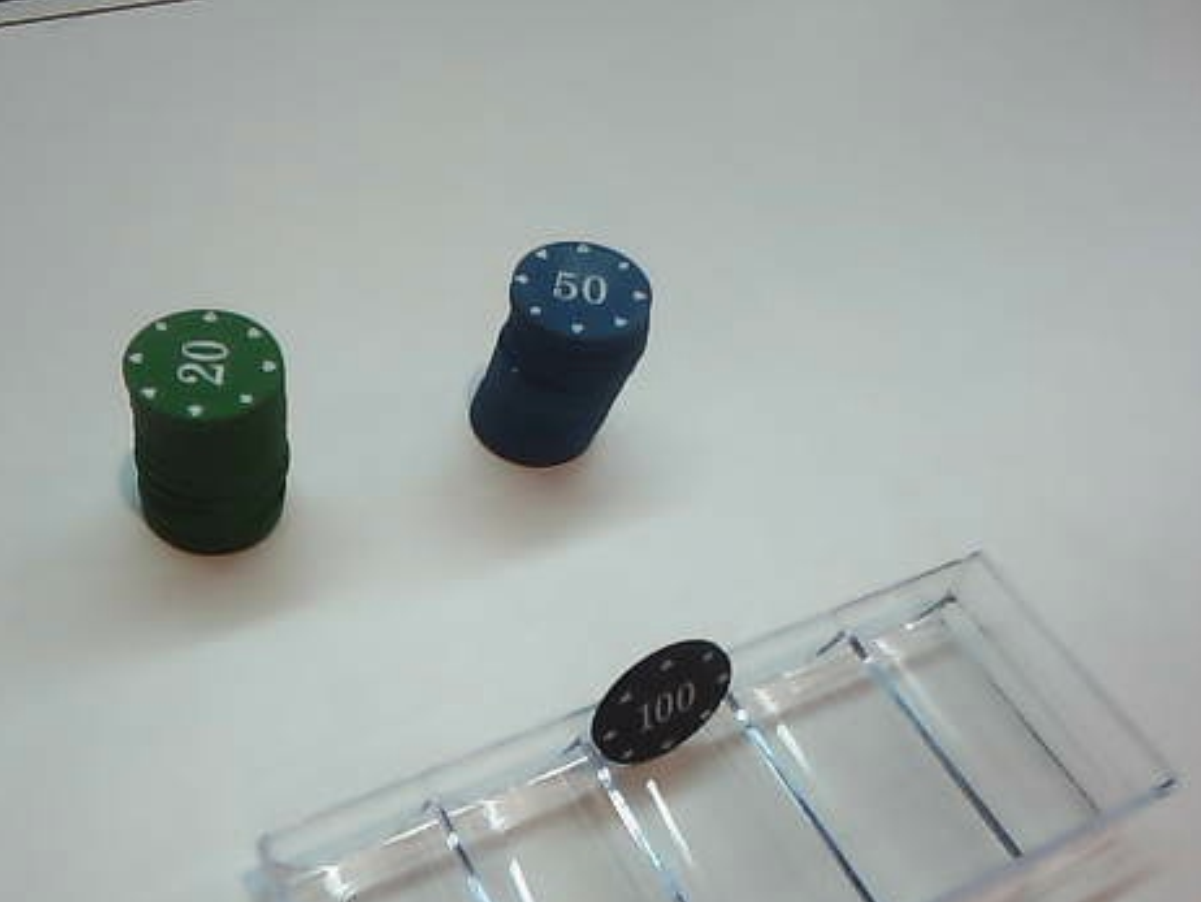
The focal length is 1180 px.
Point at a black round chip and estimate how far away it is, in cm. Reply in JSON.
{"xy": [669, 695], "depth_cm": 27.8}
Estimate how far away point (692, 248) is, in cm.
41.5
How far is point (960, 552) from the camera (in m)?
0.347
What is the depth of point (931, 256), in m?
0.425
